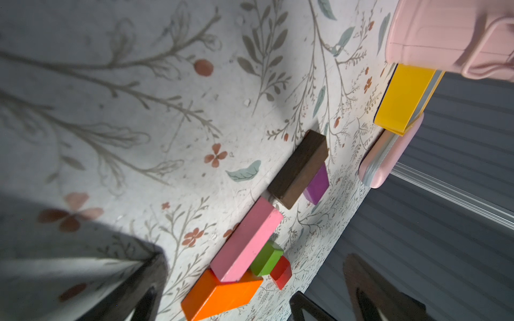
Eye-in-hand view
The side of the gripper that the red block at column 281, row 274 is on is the right.
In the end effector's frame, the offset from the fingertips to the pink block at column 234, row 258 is 16 mm to the left, 26 mm down and 22 mm forward.
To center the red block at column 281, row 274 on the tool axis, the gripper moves 32 mm to the right and 142 mm down.
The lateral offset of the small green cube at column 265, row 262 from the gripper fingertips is 8 mm to the right.
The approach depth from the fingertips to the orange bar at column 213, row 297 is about 10 mm.
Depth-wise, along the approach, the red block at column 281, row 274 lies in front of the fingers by 84 mm.
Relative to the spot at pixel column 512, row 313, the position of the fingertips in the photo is higher.
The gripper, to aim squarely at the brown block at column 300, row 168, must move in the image up.
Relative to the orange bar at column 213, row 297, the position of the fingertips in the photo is higher.
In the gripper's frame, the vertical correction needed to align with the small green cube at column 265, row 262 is 71 mm down.
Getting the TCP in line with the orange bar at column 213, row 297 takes 30 mm to the left and 48 mm down.
